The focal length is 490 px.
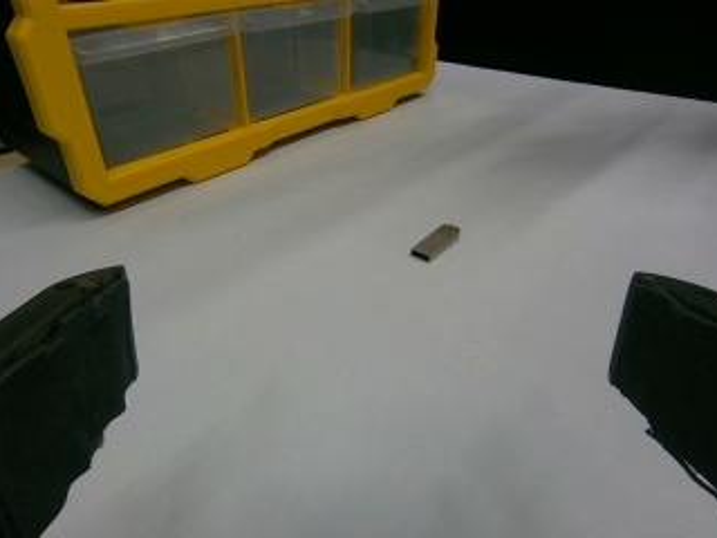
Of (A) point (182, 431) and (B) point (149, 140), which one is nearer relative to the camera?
(A) point (182, 431)

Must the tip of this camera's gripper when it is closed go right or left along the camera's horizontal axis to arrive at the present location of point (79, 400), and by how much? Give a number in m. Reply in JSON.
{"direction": "left", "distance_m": 0.044}

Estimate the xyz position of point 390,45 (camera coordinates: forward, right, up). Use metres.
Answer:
(0.481, 0.031, 0.220)

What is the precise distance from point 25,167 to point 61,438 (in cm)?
38.8

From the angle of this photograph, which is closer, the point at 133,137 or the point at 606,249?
the point at 606,249

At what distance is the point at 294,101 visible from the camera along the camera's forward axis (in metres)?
0.410

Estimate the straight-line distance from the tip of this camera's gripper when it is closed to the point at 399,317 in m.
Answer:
0.119

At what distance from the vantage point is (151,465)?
0.161 m

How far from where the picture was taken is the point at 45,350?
0.063 m

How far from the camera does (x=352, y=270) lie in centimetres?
26.1

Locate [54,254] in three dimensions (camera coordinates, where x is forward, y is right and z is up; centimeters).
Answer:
(26.8, -17.5, 0.8)

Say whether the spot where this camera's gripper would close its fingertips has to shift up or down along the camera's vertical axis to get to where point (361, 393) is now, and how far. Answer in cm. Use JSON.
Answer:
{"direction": "down", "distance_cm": 4.1}

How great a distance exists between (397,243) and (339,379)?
111 millimetres

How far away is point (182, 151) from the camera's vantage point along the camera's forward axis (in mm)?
334

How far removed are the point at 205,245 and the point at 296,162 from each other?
5.16 inches

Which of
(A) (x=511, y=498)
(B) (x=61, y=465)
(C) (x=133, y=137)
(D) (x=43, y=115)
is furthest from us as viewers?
(C) (x=133, y=137)

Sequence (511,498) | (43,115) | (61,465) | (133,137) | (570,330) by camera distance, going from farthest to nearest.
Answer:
(133,137), (43,115), (570,330), (511,498), (61,465)

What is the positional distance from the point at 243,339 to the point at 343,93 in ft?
1.011

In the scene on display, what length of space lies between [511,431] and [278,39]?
1.067 ft

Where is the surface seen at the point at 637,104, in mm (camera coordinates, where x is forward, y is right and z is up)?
(516, 285, 169)

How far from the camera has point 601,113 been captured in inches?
19.39

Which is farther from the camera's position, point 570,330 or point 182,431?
point 570,330

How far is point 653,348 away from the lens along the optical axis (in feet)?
0.277

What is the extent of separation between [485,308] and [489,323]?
0.011 metres

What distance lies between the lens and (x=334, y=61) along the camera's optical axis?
42.9 centimetres

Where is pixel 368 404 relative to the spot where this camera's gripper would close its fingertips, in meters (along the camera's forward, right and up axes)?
(0.073, 0.001, -0.044)

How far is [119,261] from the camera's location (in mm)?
264
